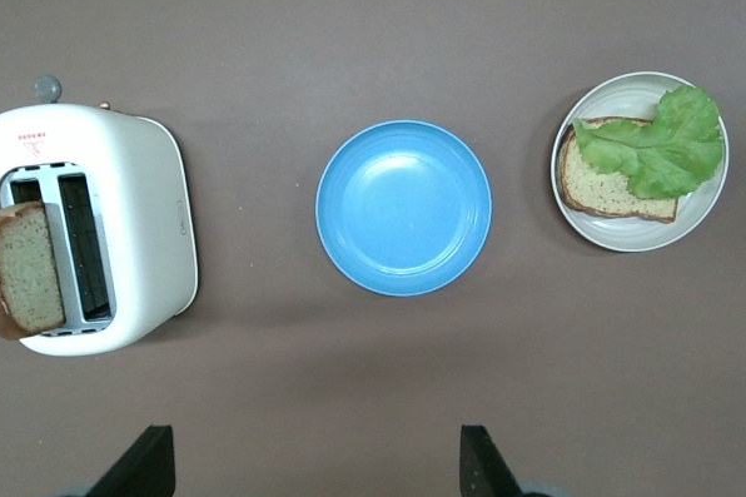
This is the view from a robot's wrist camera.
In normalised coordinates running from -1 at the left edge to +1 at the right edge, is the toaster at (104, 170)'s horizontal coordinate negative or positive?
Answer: Negative.
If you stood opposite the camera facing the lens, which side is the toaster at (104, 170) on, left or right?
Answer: Right.
